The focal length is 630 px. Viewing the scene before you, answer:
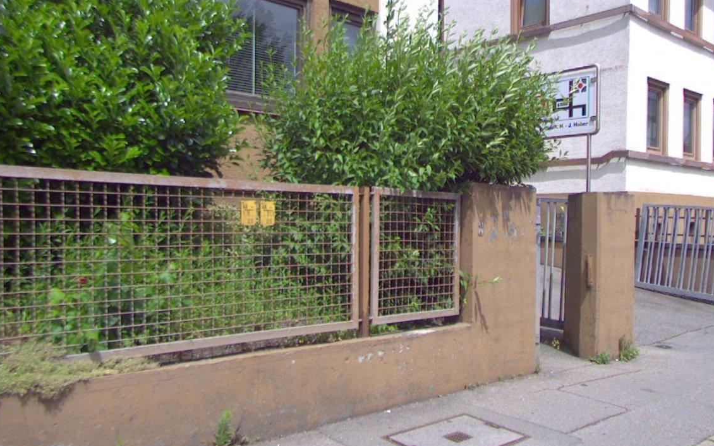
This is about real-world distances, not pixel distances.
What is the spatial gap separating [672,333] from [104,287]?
285 inches

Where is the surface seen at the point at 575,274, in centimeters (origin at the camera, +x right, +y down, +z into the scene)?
(236, 54, 672)

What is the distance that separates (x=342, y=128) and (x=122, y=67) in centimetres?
165

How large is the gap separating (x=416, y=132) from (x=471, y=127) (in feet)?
1.76

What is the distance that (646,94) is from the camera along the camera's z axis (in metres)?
13.0

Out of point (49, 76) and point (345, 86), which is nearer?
point (49, 76)

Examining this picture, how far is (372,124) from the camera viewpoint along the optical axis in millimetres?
4807

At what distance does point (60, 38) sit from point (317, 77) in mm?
2481

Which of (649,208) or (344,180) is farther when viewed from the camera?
(649,208)

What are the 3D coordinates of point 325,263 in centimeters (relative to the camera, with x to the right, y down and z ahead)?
(-25, 32, 503)

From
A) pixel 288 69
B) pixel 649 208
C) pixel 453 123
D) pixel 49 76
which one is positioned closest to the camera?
pixel 49 76

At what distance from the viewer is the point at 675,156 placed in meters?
13.9

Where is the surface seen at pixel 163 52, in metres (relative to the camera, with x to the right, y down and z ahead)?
(-1.36, -1.16, 4.45)

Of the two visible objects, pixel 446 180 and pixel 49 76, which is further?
pixel 446 180

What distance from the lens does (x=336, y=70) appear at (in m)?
5.12

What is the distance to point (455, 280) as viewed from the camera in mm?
5035

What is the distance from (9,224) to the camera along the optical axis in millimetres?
4034

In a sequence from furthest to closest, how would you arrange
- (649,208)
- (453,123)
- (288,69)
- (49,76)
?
(649,208)
(288,69)
(453,123)
(49,76)

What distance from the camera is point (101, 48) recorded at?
4.36m

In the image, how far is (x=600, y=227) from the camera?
620 cm

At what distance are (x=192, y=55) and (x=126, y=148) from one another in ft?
2.46

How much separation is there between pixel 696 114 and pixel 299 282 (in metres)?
13.7

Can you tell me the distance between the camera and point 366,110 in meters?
4.89
